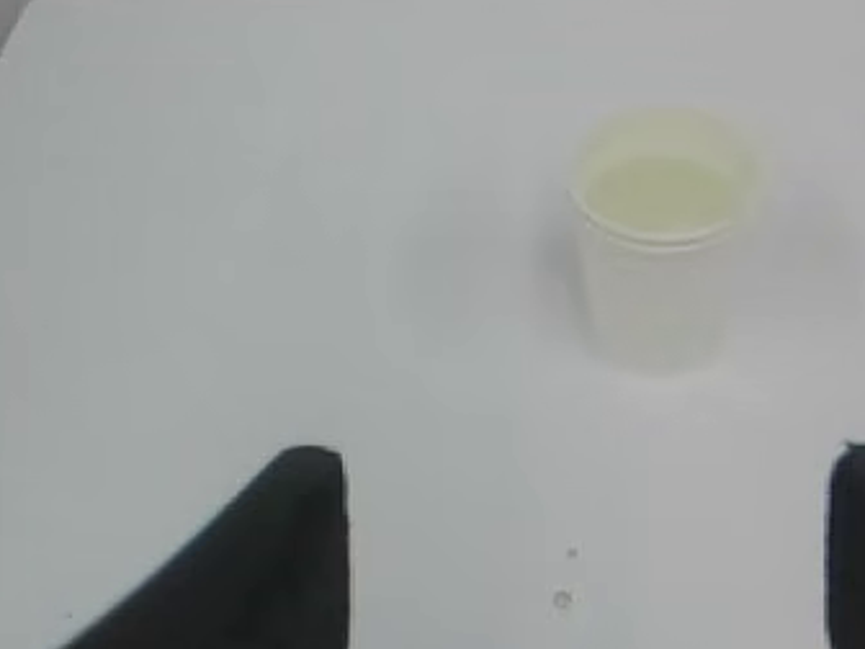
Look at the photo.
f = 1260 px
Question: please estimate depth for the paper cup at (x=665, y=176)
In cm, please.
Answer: Maybe 48.0 centimeters.

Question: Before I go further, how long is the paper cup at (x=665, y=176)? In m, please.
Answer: Around 0.098 meters, longest side.

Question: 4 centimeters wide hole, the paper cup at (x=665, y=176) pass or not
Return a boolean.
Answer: False

